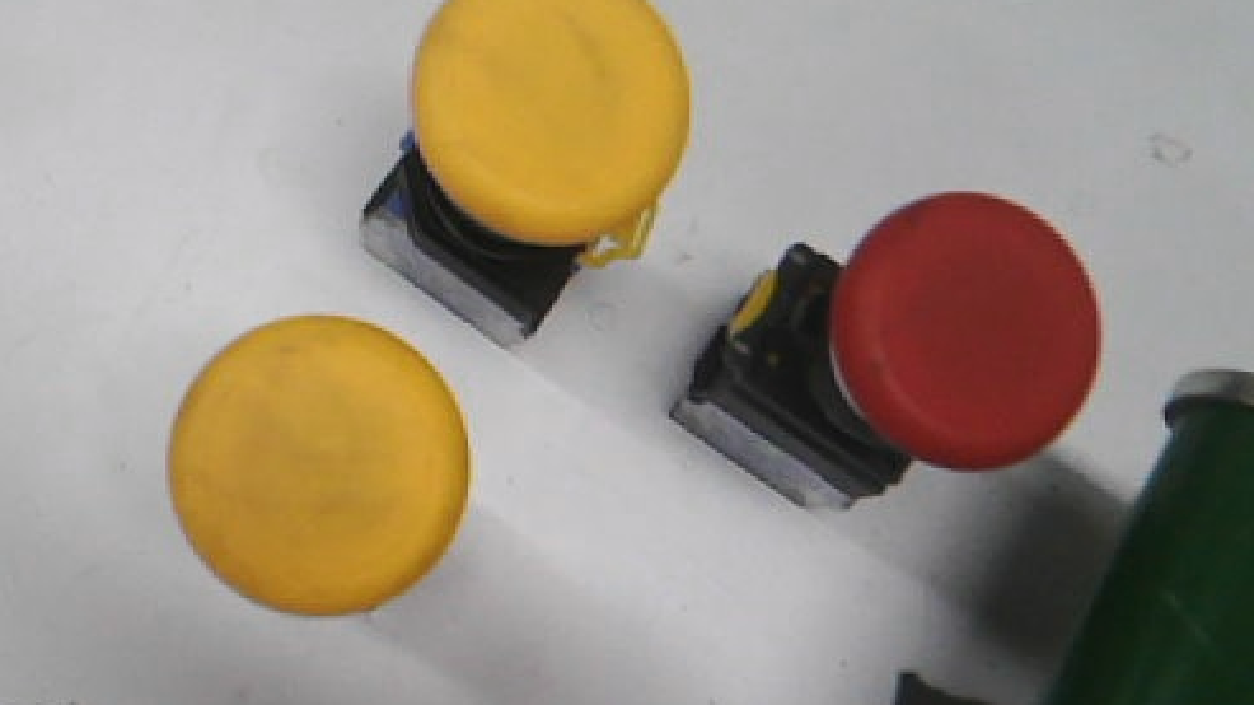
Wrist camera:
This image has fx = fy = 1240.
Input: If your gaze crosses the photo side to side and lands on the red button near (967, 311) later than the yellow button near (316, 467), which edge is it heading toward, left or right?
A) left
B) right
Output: B
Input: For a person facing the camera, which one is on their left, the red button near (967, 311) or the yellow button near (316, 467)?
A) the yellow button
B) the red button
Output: B
